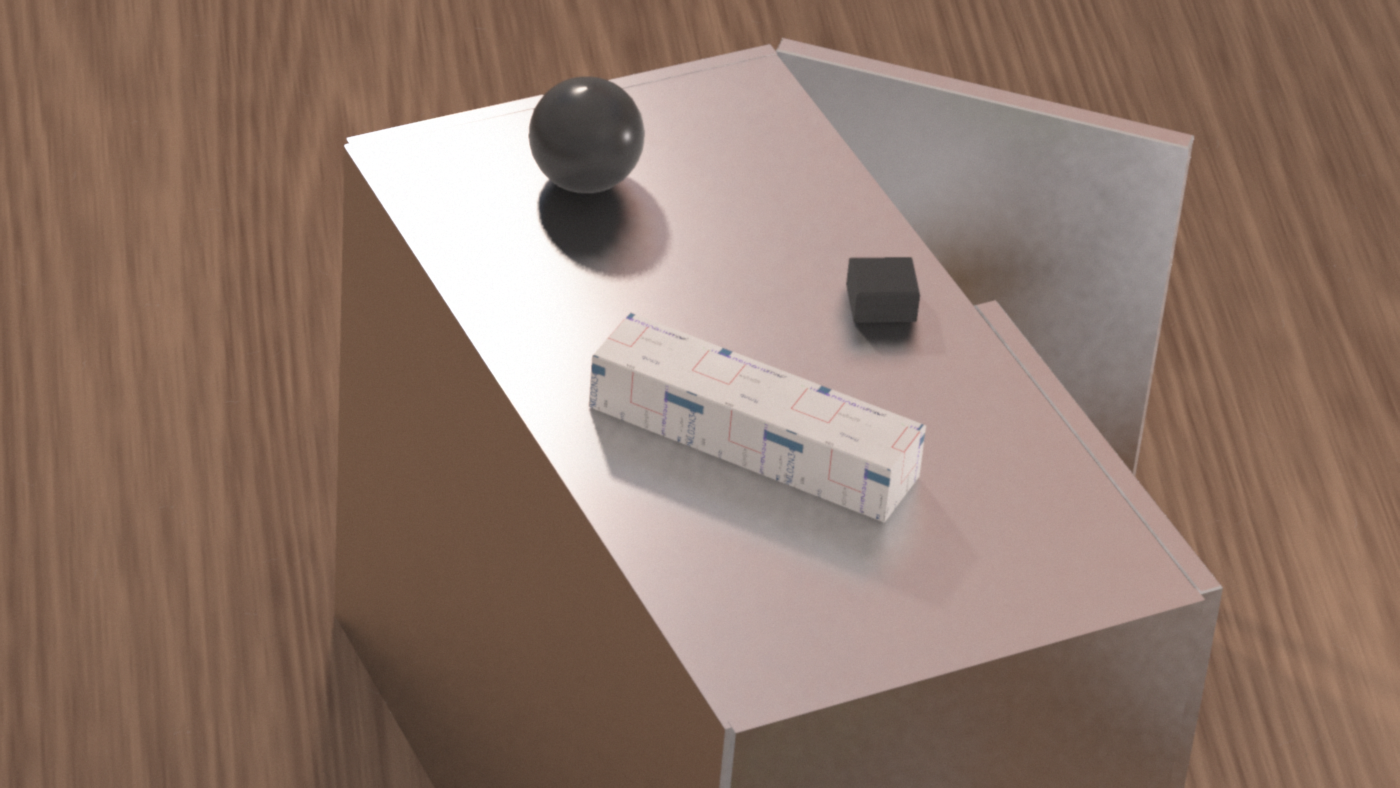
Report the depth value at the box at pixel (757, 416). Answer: ~2.41 meters
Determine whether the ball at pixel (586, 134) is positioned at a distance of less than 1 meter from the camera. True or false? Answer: false
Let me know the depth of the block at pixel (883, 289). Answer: ~2.52 meters
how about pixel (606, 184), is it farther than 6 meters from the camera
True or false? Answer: false
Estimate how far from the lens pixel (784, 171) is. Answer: ~2.64 meters
